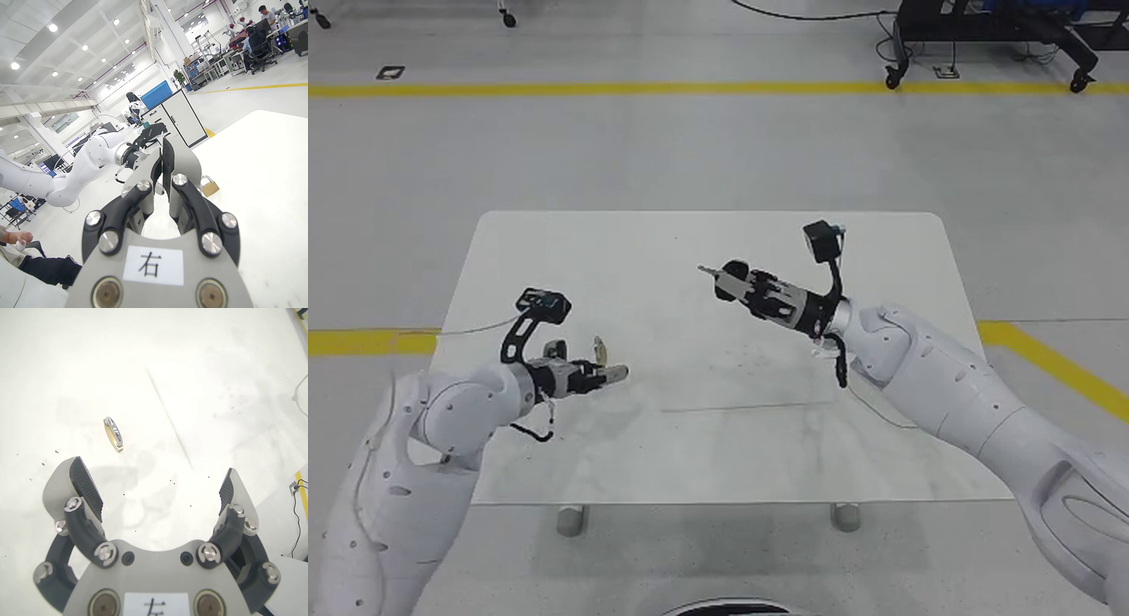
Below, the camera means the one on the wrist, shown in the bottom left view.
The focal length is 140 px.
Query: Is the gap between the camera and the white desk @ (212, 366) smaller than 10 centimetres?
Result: no
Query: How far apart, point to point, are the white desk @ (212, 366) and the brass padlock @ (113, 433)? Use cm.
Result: Measured point to point, the white desk @ (212, 366) and the brass padlock @ (113, 433) are 24.7 centimetres apart.
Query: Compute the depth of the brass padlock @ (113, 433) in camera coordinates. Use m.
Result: The depth of the brass padlock @ (113, 433) is 0.198 metres.
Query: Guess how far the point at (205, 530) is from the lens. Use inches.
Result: The point at (205, 530) lies at roughly 10.5 inches from the camera.
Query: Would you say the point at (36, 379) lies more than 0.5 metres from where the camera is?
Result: no
